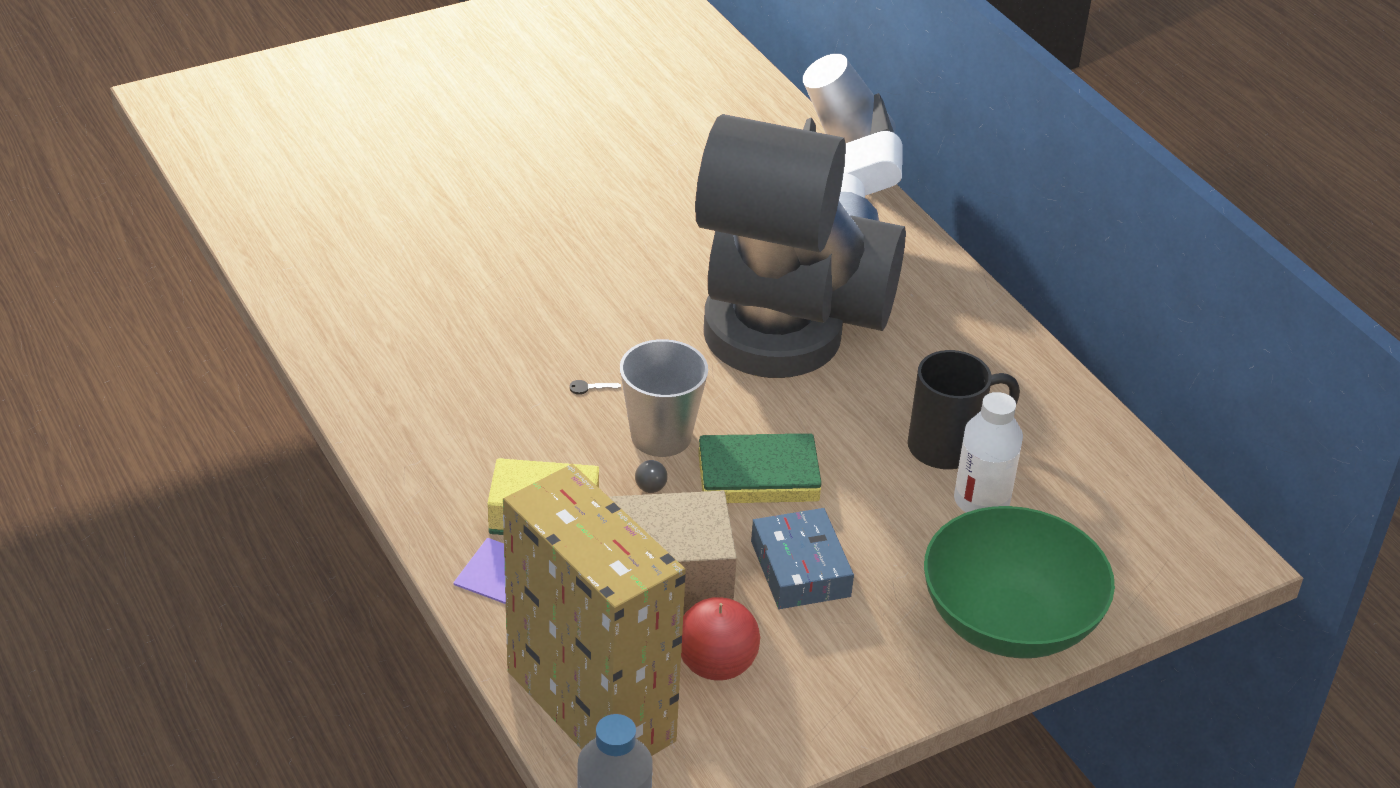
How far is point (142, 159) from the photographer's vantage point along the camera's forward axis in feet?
11.011

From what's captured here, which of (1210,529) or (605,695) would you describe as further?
(1210,529)

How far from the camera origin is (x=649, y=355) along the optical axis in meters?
2.004

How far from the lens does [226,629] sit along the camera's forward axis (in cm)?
261.9

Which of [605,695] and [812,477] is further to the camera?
[812,477]

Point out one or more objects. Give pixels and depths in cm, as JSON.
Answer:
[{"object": "sponge", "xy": [760, 467], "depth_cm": 196.5}, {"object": "mug", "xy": [949, 404], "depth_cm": 195.5}]

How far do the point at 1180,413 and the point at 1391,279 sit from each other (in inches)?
50.91

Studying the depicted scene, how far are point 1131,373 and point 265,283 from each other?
896mm

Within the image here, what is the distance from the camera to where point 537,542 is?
164.1cm

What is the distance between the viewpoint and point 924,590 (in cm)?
188.9

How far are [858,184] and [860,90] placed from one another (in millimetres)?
142

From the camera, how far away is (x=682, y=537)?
1.819 metres

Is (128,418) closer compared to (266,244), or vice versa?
(266,244)

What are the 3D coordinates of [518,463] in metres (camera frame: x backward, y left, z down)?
(-1.933, 0.166, 0.064)

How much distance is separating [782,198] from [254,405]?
126.1 centimetres

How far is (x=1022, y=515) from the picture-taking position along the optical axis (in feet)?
6.203

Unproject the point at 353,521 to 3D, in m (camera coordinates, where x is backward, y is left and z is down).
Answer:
(-2.770, 0.454, 0.167)

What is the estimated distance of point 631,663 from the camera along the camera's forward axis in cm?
163.6
